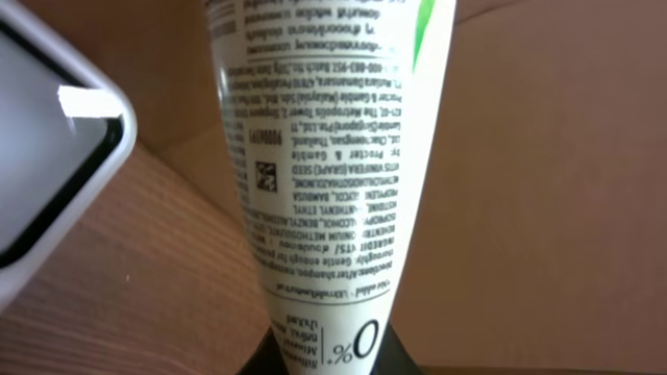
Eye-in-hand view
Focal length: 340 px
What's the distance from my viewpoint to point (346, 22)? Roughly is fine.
Around 51 mm.
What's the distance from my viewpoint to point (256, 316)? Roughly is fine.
Around 323 mm.
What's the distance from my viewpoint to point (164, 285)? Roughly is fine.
Around 248 mm.
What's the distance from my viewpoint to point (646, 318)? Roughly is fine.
Around 398 mm.
